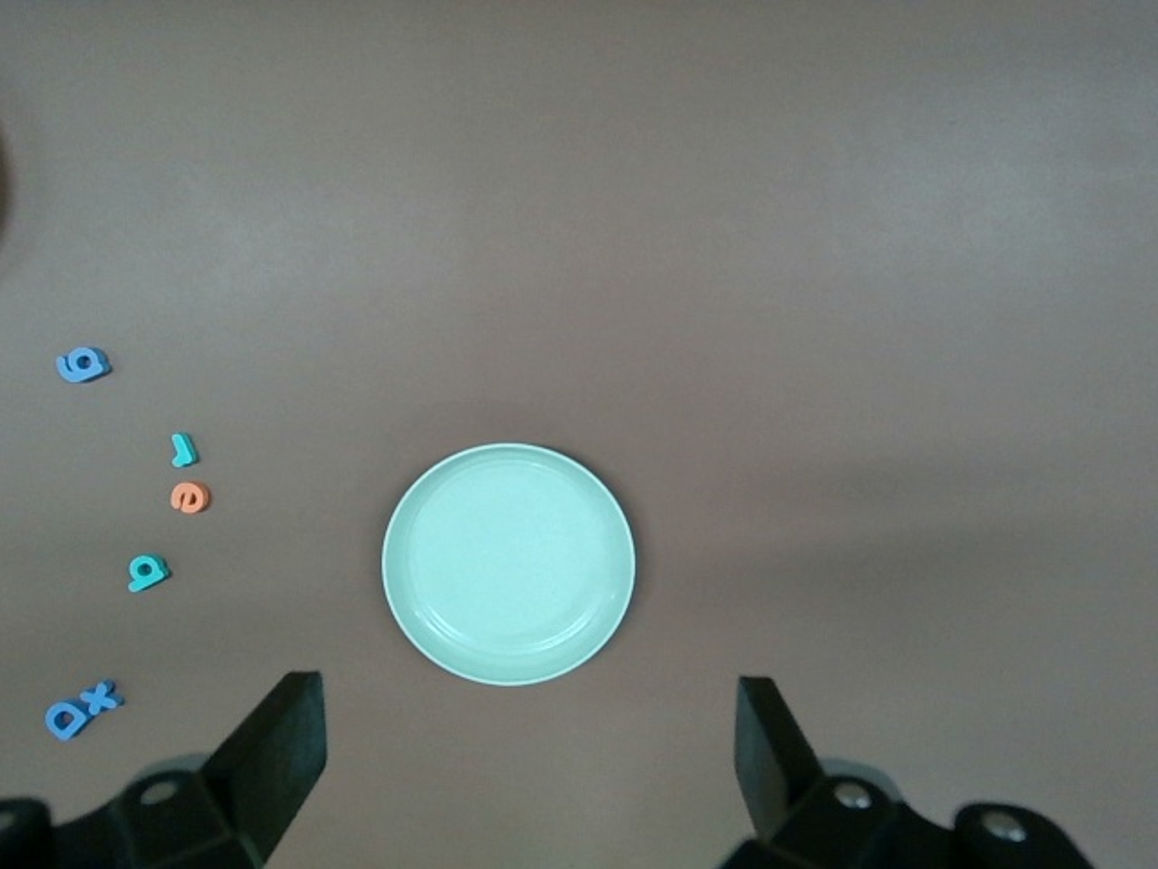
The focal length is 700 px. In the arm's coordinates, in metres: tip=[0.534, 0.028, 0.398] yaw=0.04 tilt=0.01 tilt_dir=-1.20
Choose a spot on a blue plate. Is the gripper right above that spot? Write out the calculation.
Blue plate: pixel (509, 553)
Where the gripper would land: (563, 449)
Error right in the picture: about -0.045 m
Error up in the picture: about -0.084 m
Picture right, in the arm's axes = (cos(yaw), sin(yaw)) = (cos(0.04), sin(0.04)) = (0.999, 0.040)
Picture up, in the arm's axes = (-sin(yaw), cos(yaw)) = (-0.040, 0.999)
Move = error right * picture right + error up * picture up = -0.045 * (0.999, 0.040) + (-0.084) * (-0.040, 0.999) = (-0.042, -0.086) m
Goal = tip + move = (0.534, 0.028) + (-0.042, -0.086) = (0.492, -0.058) m
Distance to move = sqrt((-0.042)^2 + (-0.086)^2) = 0.096 m
Lined up (within 0.02 m)? 0.096 >= 0.02, so no
